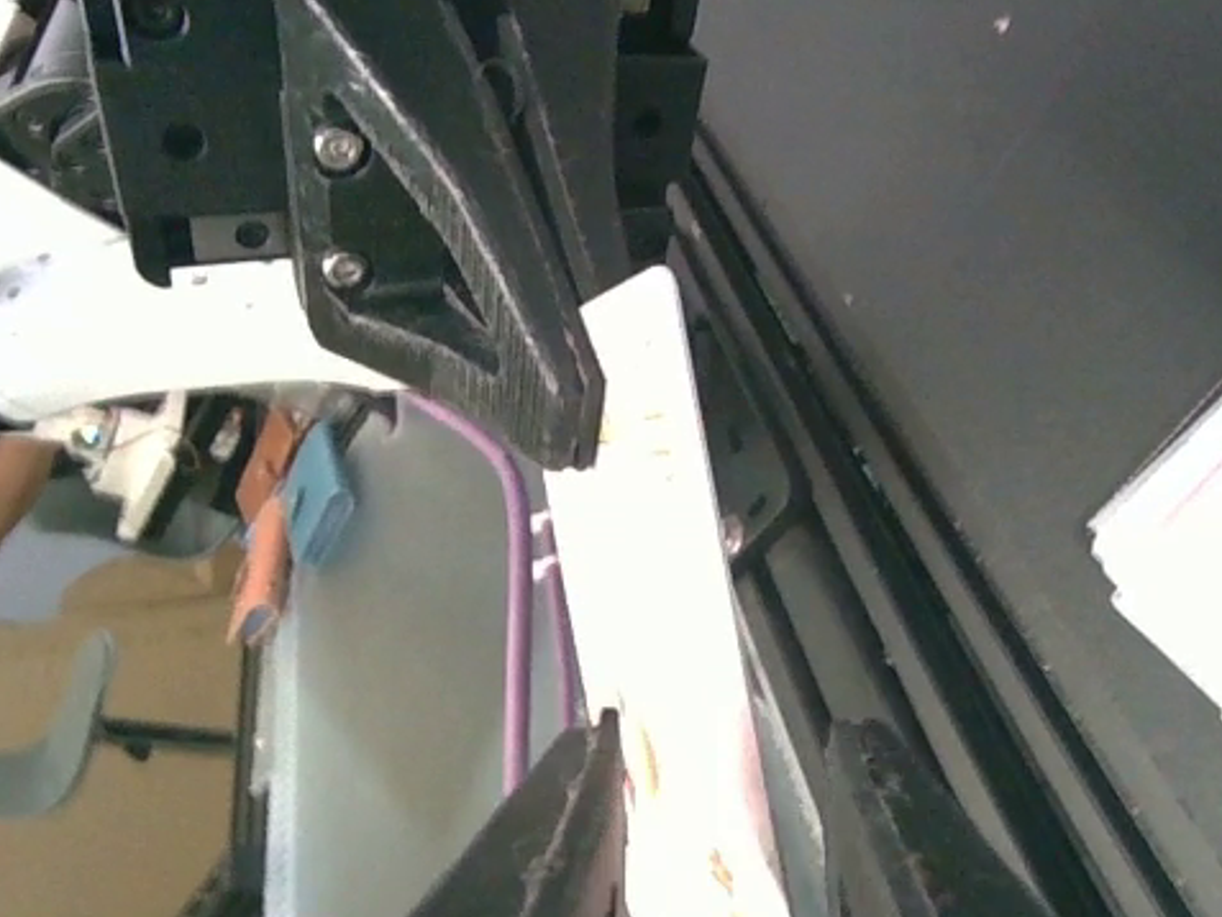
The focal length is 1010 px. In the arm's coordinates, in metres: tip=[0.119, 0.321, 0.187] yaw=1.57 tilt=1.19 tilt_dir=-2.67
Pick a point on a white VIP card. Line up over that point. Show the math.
White VIP card: pixel (636, 521)
Spot straight below the gripper: (767, 779)
Error right in the image ≈ -0.011 m
Error up in the image ≈ 0.029 m
Image right, in the arm's axes = (cos(yaw), sin(yaw)) = (cos(1.57), sin(1.57)) = (0.001, 1.000)
Image up, in the arm's axes = (-sin(yaw), cos(yaw)) = (-1.000, 0.001)
Move = error right × image right + error up × image up = -0.011 × (0.001, 1.000) + 0.029 × (-1.000, 0.001) = (-0.029, -0.011) m
Goal = tip + move = (0.119, 0.321) + (-0.029, -0.011) = (0.090, 0.310) m
Length of the move = √((-0.029)² + (-0.011)²) = 0.031 m
Lined up before moving (within 0.02 m)? 0.031 ≥ 0.02, so no
